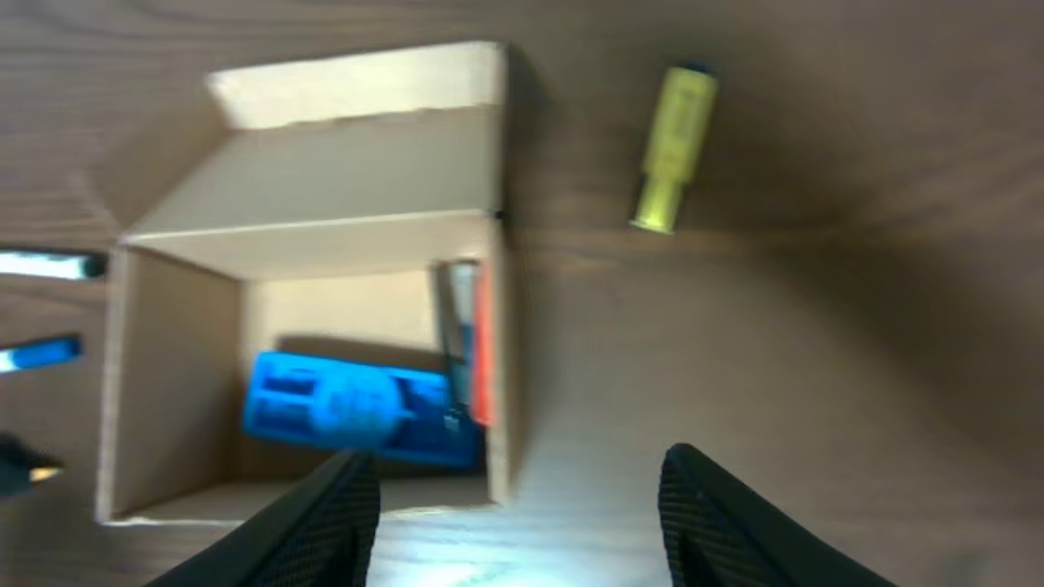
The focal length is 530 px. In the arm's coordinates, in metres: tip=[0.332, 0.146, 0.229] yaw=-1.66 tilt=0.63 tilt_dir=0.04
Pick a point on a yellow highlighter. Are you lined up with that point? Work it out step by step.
Yellow highlighter: at (690, 87)
Where the gripper would land if lowered vertically: (554, 421)
Error right in the image ≈ 0.090 m
Error up in the image ≈ 0.212 m
Image right, in the arm's axes = (cos(yaw), sin(yaw)) = (cos(-1.66), sin(-1.66)) = (-0.089, -0.996)
Image up, in the arm's axes = (-sin(yaw), cos(yaw)) = (0.996, -0.089)
Move = error right · image right + error up · image up = 0.090 · (-0.089, -0.996) + 0.212 · (0.996, -0.089) = (0.203, -0.109) m
Goal = tip + move = (0.332, 0.146) + (0.203, -0.109) = (0.535, 0.037) m
Length of the move = √(0.203² + (-0.109)²) = 0.230 m
Lined up (within 0.02 m)? 0.230 ≥ 0.02, so no
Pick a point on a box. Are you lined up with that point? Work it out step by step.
Box: at (287, 196)
Where the gripper would land if lowered vertically: (554, 421)
Error right in the image ≈ -0.138 m
Error up in the image ≈ 0.119 m
Image right, in the arm's axes = (cos(yaw), sin(yaw)) = (cos(-1.66), sin(-1.66)) = (-0.089, -0.996)
Image up, in the arm's axes = (-sin(yaw), cos(yaw)) = (0.996, -0.089)
Move = error right · image right + error up · image up = -0.138 · (-0.089, -0.996) + 0.119 · (0.996, -0.089) = (0.131, 0.127) m
Goal = tip + move = (0.332, 0.146) + (0.131, 0.127) = (0.463, 0.273) m
Length of the move = √(0.131² + 0.127²) = 0.182 m
Lined up (within 0.02 m)? 0.182 ≥ 0.02, so no
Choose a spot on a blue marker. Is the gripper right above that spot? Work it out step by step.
Blue marker: at (56, 351)
Where the gripper would land if lowered vertically: (554, 421)
Error right in the image ≈ -0.334 m
Error up in the image ≈ 0.043 m
Image right, in the arm's axes = (cos(yaw), sin(yaw)) = (cos(-1.66), sin(-1.66)) = (-0.089, -0.996)
Image up, in the arm's axes = (-sin(yaw), cos(yaw)) = (0.996, -0.089)
Move = error right · image right + error up · image up = -0.334 · (-0.089, -0.996) + 0.043 · (0.996, -0.089) = (0.073, 0.329) m
Goal = tip + move = (0.332, 0.146) + (0.073, 0.329) = (0.405, 0.475) m
Length of the move = √(0.073² + 0.329²) = 0.337 m
Lined up (within 0.02 m)? 0.337 ≥ 0.02, so no
